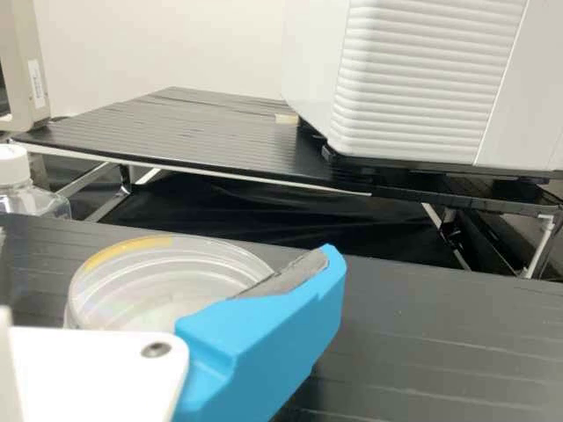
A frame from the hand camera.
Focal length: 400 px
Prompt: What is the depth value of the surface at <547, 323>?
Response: Approx. 204 millimetres

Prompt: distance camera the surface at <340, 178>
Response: Approx. 418 millimetres

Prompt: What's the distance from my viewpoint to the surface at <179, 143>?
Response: Approx. 472 millimetres

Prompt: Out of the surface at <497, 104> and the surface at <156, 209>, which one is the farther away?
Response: The surface at <156, 209>

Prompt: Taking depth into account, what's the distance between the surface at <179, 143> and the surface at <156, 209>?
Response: Approx. 250 millimetres

